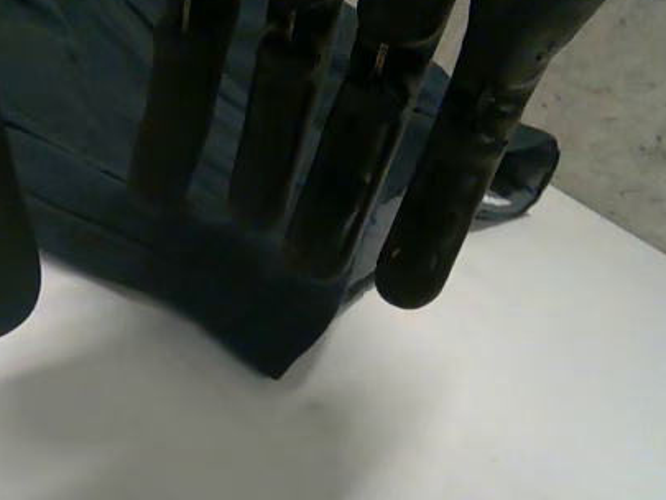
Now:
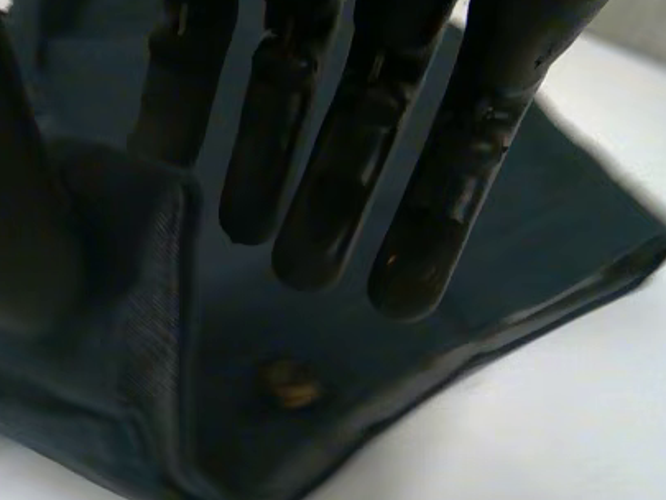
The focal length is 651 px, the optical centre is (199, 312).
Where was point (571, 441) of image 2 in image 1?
[429, 491]
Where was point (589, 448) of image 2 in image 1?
out of view
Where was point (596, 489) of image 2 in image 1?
out of view
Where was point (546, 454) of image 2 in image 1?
out of view
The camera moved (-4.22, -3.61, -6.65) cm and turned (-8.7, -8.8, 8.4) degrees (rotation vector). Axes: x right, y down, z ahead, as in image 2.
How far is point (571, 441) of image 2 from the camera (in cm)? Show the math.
In image 1: (429, 491)
Lens distortion: small
With the camera's turn undone = (429, 491) rotated by (8.7, 8.8, -8.4) degrees = (559, 353)
Shift in y = 353 - 441 = -88 px
Pixels from centre = 353 - 312 = 41 px
Depth = (focal length × move down - pixels from centre × move ahead) / shift = (651 × (-3.61) - 41 × (-6.65)) / (-88) = (-2350.11 - (-272.65)) / (-88) = -2077.46 / (-88) = 23.6 cm
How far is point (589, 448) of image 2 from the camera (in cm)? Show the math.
In image 1: out of view, so can't triangulate
Depth by eye ≈ 23.5 cm
